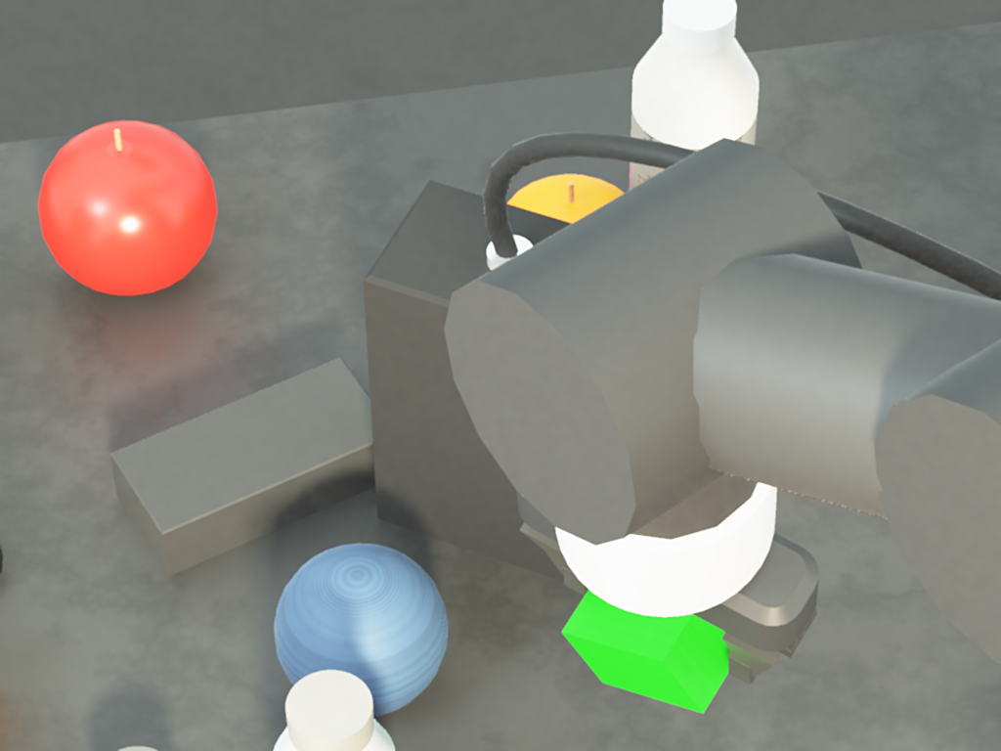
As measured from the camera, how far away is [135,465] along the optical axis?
3.876 feet

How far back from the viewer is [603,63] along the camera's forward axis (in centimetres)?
258.8

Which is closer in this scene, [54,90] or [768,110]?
[768,110]

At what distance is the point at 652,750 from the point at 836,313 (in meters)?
0.354

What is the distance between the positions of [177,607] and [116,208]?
18.0cm

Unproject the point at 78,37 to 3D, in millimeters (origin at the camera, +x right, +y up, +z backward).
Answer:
(-380, 304, -2617)

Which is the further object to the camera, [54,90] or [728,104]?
[54,90]

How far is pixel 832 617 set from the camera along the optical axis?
1.162 metres

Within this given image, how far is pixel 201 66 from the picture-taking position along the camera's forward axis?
8.497 feet

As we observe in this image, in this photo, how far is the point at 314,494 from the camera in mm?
1191

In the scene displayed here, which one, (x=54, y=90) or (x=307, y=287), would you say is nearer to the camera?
(x=307, y=287)

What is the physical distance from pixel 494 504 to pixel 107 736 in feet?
0.580

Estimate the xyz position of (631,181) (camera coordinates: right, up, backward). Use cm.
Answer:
(5.7, 8.5, -127.1)

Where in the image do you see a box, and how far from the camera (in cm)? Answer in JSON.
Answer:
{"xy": [248, 466], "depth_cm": 118.1}

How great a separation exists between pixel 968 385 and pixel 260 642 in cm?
46.9

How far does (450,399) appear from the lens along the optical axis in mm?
1121

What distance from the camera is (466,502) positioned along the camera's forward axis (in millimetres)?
1162

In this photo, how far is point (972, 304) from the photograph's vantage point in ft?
2.622
